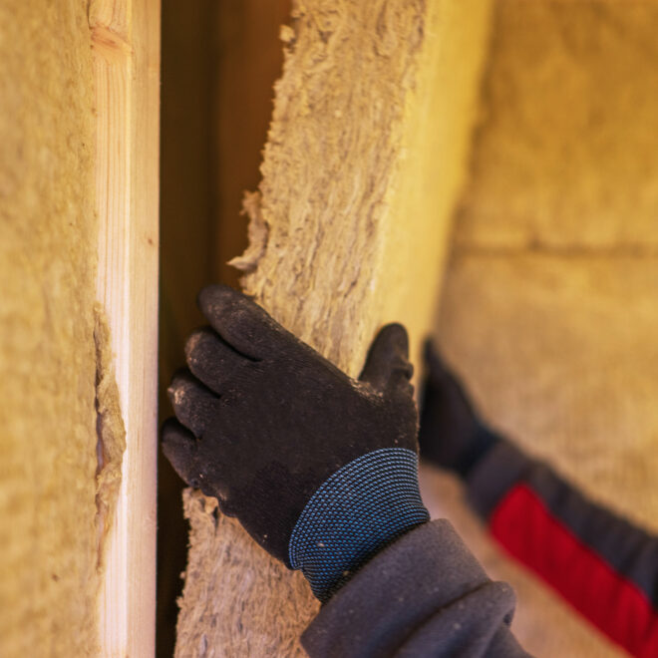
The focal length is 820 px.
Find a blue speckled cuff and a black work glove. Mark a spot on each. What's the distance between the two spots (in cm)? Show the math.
Blue speckled cuff: pixel (356, 517), depth ~ 51.5 cm
Black work glove: pixel (297, 439), depth ~ 51.2 cm
Difference across the image ~ 6.2 cm
Depth difference = 51.5 - 51.2 = 0.3 cm
Distance = sqrt(difference across the image**2 + depth difference**2) = sqrt(6.2**2 + 0.3**2) = 6.2 cm
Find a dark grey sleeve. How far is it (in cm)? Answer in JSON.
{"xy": [418, 605], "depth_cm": 49.4}
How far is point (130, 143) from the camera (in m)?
0.516
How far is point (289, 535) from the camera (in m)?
0.512
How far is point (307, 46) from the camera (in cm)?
55.6
